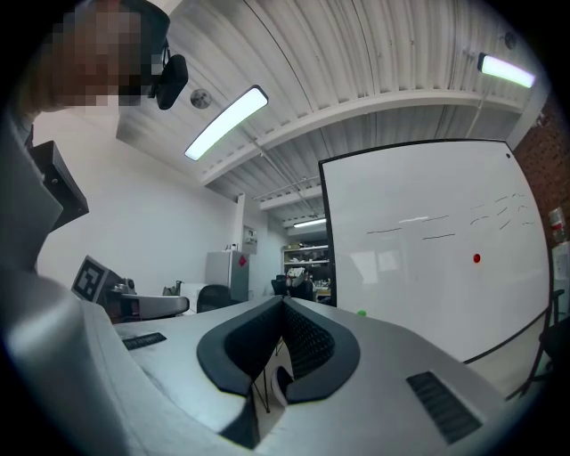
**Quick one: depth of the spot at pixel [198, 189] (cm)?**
About 250.1 cm.

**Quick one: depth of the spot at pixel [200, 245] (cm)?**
About 238.7 cm.

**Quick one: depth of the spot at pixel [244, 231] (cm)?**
About 313.6 cm.

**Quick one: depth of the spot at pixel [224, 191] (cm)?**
About 319.0 cm.

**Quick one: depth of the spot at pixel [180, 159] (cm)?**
About 203.2 cm.

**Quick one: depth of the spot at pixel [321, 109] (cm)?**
About 138.3 cm.

